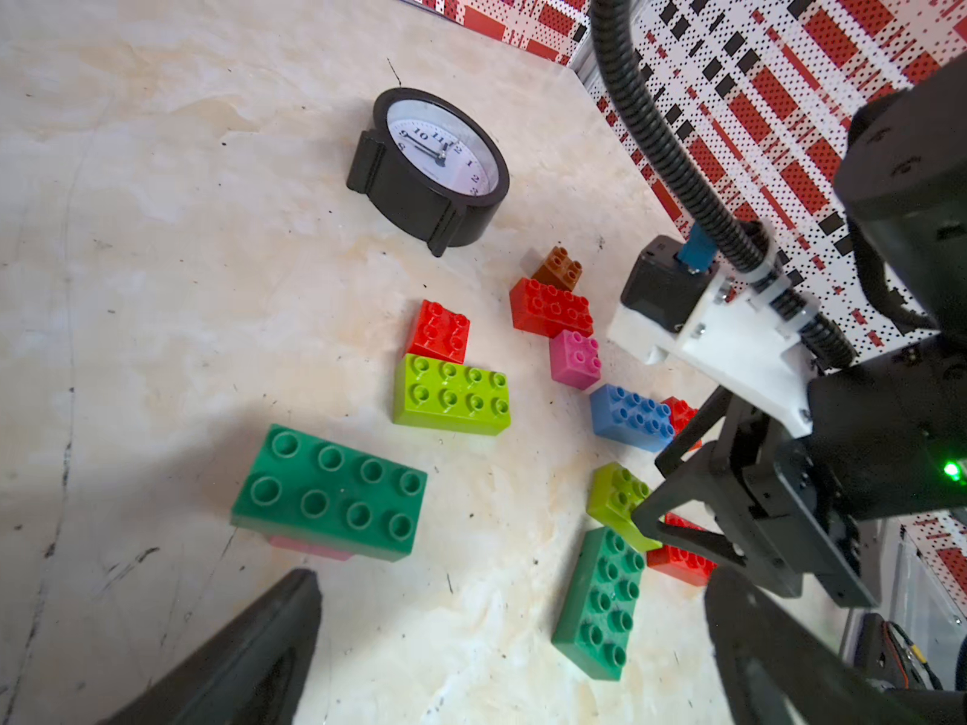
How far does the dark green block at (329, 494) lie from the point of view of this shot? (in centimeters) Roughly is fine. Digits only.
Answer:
15
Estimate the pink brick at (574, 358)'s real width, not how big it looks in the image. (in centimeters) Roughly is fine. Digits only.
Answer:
4
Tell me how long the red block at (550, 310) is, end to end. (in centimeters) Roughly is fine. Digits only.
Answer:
7
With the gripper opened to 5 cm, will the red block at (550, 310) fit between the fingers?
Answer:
Yes
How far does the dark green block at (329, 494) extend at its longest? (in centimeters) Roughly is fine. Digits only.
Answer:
6
